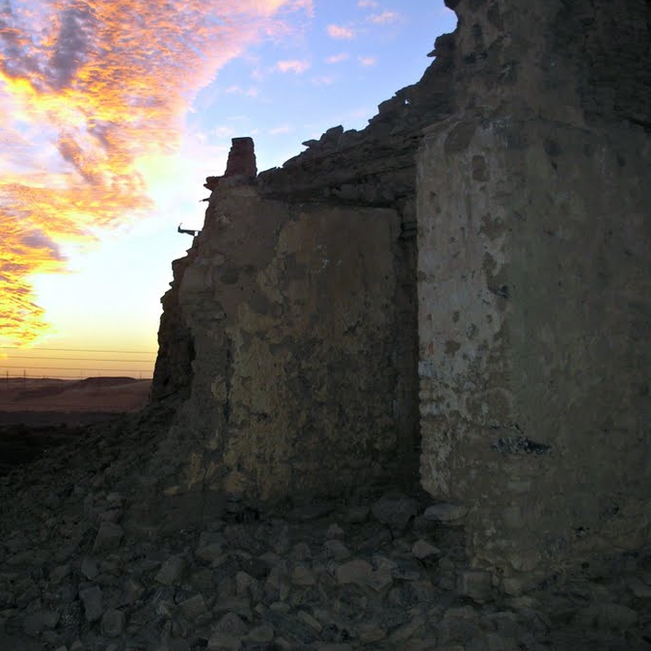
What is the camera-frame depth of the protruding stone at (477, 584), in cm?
372.5
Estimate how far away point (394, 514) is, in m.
4.527
